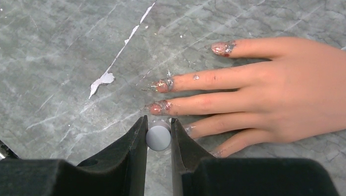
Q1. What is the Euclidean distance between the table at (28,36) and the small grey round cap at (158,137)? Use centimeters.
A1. I'd say 20.1 centimeters.

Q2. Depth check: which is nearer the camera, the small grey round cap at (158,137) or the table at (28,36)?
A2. I'd say the small grey round cap.

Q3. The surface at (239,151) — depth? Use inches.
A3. It's 7.8 inches away.

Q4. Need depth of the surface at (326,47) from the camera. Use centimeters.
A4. About 16.4 centimeters from the camera.

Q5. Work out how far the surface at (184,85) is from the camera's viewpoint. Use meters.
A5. Approximately 0.179 meters.

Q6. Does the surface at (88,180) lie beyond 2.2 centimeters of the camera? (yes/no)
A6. Yes.

